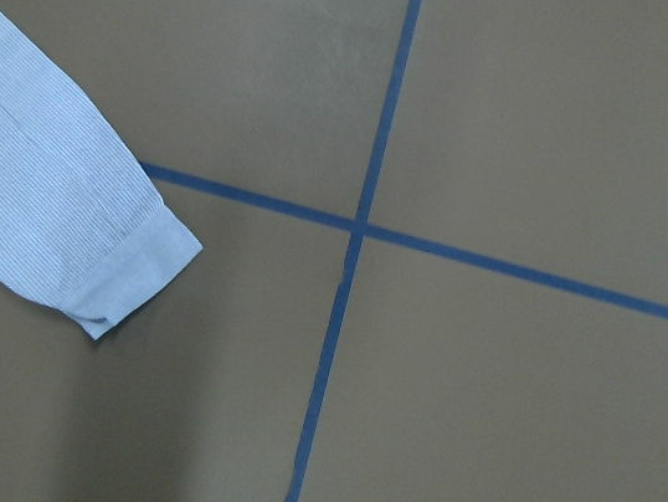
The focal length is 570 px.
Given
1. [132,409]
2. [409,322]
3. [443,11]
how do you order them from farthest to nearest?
[443,11]
[409,322]
[132,409]

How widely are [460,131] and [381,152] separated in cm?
6.7

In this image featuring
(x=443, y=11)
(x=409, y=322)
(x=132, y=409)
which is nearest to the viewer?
(x=132, y=409)

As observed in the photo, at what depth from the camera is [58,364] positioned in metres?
0.403

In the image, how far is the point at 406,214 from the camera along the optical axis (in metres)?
0.450

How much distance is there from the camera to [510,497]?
0.434m

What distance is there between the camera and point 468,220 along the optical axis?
456mm

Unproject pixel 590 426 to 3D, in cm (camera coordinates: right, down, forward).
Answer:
(19.6, 13.4, 44.8)

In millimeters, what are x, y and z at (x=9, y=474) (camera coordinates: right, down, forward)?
(-225, 154, 390)

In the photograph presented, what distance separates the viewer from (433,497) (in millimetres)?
426

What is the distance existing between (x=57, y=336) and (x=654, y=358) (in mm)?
454

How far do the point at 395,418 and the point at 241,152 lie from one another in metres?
0.232

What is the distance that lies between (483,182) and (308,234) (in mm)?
146

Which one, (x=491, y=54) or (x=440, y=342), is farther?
(x=491, y=54)

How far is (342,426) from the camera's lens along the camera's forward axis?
1.390 ft

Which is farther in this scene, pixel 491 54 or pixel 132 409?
pixel 491 54

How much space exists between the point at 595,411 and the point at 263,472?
0.840 ft

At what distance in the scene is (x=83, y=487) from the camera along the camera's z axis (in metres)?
0.395

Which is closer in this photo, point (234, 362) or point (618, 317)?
point (234, 362)

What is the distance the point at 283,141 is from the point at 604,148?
0.262 m

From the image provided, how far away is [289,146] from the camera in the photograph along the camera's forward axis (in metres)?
0.445

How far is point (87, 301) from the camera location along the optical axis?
40.4 cm

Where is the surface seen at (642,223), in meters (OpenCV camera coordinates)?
(0.250, -0.023, 0.475)
